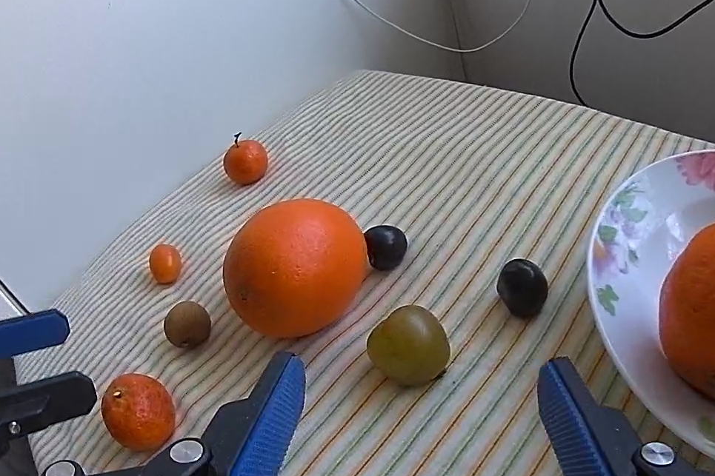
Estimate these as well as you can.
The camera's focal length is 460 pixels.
I'd like the distance from the camera to the dark round fruit at (523, 284). [m] Leave out the unit.
0.196
Judging by the image, how wide do you think the green fruit at (407, 345) is (m)? Leave out the unit.
0.031
what's the real distance the green fruit at (407, 345) to the dark round fruit at (523, 284)
[m] Leave out the unit.
0.059
I'm about to grab the dark round fruit at (523, 284). How wide is it (m)? Leave out the unit.
0.022
